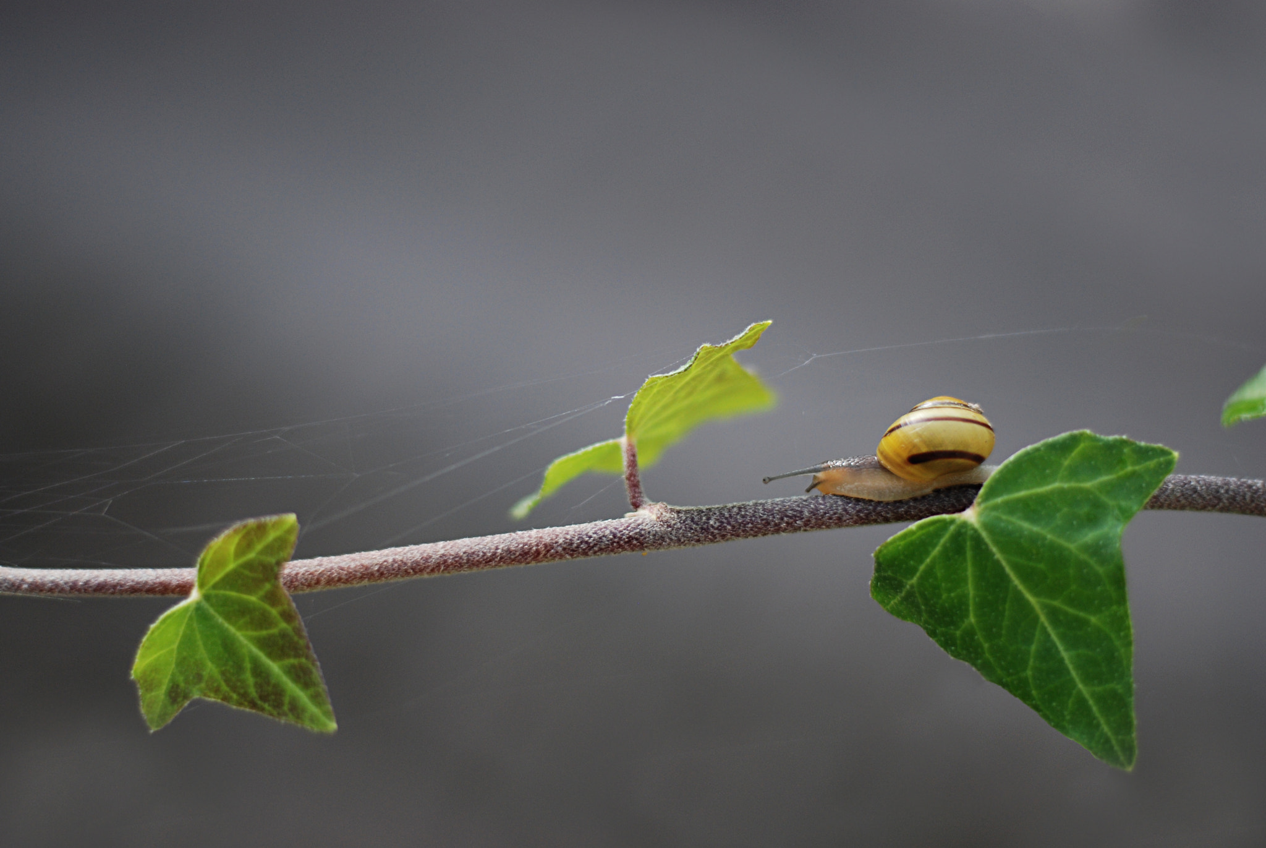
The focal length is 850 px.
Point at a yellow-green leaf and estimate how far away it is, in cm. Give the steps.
Position in the image: (667, 412)
Edges: (510, 511), (769, 323)
Apparent span = √((769 − 510)² + (511 − 323)²) = 320 px
Real span ≈ 5.2 cm
Depth = focal length × real span / apparent span = 850 × 5.2 / 320 = 13.8 cm
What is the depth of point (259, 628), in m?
0.108
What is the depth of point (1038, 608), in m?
0.110
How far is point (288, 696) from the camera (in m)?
0.105
